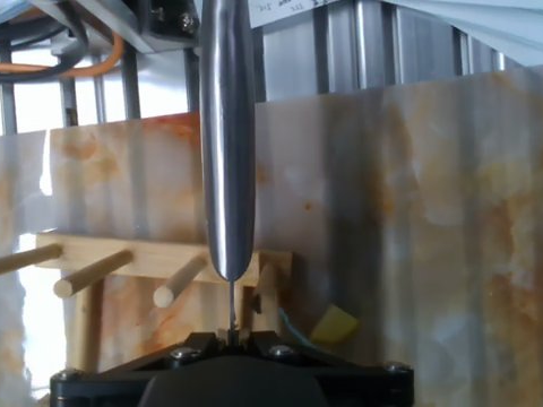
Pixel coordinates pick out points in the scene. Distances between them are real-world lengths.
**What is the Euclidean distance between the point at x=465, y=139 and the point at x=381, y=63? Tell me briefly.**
Approximately 6.6 cm.

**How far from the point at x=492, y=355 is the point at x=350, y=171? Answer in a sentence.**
They're about 13.7 cm apart.

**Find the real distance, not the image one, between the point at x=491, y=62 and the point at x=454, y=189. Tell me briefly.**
Estimated: 7.7 cm.

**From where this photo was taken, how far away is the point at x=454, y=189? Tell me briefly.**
30.9 cm.

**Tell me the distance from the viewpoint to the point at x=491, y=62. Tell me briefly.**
Around 30.7 cm.

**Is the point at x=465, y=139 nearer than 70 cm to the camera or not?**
yes

